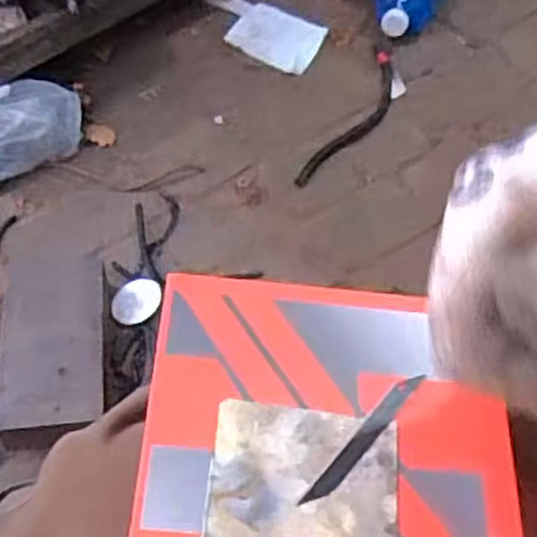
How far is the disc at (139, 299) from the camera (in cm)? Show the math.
Edges: (111, 303), (161, 303)
True size ≈ 6.1 cm
Size in pixels = 161 − 111 = 50 px
Focal length ≈ 790 px
Depth = focal length × true size ÷ size in pixels = 790 × 6.1 ÷ 50 = 96.4 cm
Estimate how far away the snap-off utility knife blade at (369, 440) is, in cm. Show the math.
Edges: (415, 376), (310, 502)
True size ≈ 6.7 cm
Size in pixels = √((415 − 310)² + (502 − 376)²) = 164 px
Depth = focal length × true size ÷ size in pixels = 790 × 6.7 ÷ 164 = 32.3 cm
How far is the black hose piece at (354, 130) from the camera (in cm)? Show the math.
Edges: (389, 51), (301, 189)
True size ≈ 23.5 cm
Size in pixels = √((389 − 301)² + (189 − 51)²) = 164 px
Depth = focal length × true size ÷ size in pixels = 790 × 23.5 ÷ 164 = 113.2 cm
